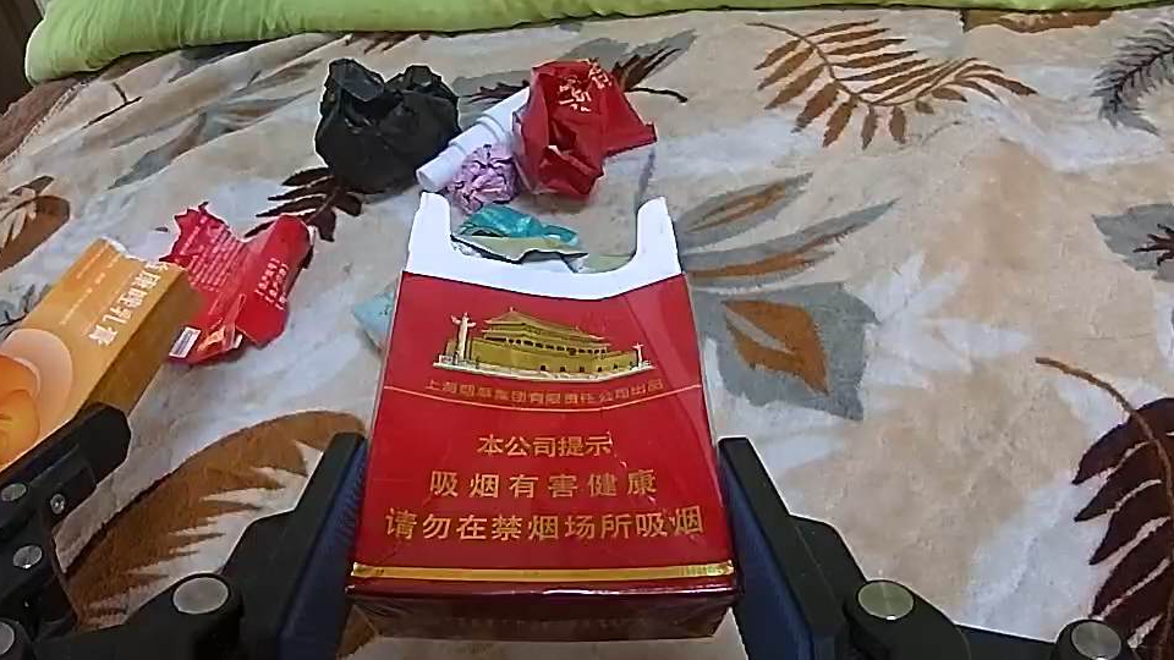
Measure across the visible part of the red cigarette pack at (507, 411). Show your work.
True span ≈ 5.0 cm
Endpoints: (376, 408), (708, 416)
Span in pixels = √((708 - 376)² + (416 - 408)²) = 332 px
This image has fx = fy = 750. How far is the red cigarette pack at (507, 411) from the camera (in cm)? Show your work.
Distance from the camera = focal length × true span / span in pixels = 750 × 5.0 / 332 = 11.3 cm
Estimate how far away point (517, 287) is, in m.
0.130
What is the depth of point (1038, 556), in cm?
15.1
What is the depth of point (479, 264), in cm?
13.4
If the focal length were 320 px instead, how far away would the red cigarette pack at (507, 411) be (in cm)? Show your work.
Distance from the camera = focal length × true span / span in pixels = 320 × 5.0 / 332 = 4.8 cm
